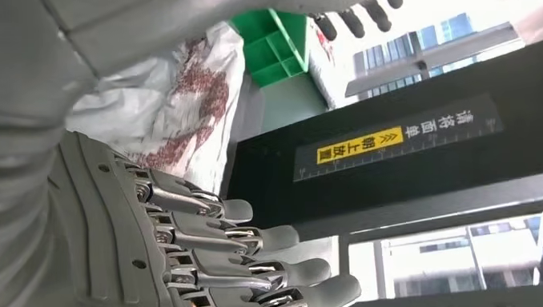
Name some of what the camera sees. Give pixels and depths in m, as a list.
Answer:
- black inbound machine (441, 166): 0.293 m

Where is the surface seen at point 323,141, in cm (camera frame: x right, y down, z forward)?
(5.8, -1.3, 38.6)

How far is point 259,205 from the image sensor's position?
37.2 centimetres

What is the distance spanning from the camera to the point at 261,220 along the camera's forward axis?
35.8 centimetres

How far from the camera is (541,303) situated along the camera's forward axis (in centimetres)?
196.9

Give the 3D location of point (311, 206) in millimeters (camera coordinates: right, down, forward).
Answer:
(40, 53, 338)

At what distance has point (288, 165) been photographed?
390 mm

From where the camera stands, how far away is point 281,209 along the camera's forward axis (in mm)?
353

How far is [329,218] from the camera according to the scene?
1.068 feet

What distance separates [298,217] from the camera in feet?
1.11

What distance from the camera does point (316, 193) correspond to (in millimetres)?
345
